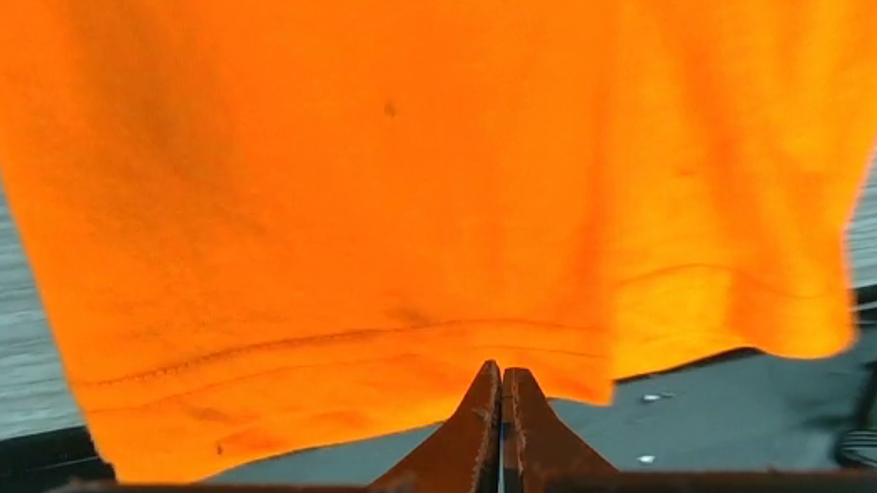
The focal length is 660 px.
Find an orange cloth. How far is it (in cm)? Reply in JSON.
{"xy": [337, 153], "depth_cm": 14.1}
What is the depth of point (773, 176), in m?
0.177
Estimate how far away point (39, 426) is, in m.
0.146
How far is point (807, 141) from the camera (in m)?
0.180
